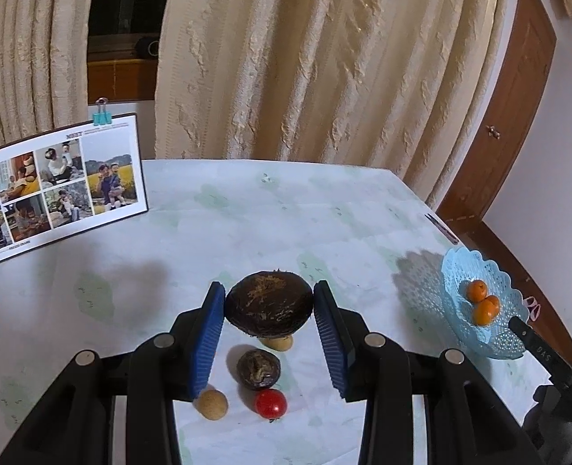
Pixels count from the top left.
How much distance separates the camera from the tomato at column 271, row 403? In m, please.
0.195

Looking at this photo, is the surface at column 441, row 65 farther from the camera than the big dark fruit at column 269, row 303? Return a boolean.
true

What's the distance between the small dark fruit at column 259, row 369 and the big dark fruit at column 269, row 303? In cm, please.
13.8

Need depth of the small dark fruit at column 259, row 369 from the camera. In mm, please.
216

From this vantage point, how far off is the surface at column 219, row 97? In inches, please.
22.3

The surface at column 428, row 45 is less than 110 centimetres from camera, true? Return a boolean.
true

